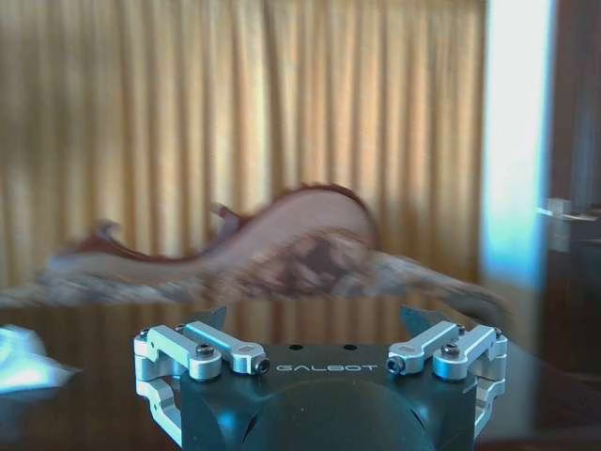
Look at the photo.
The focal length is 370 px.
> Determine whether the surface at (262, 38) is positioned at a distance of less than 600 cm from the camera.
yes
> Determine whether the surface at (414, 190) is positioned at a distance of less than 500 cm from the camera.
yes
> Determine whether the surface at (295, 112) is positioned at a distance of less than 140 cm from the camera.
no
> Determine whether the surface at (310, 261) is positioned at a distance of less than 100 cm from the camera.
no
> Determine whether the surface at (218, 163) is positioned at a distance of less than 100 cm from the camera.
no
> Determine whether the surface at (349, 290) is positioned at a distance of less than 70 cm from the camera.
no
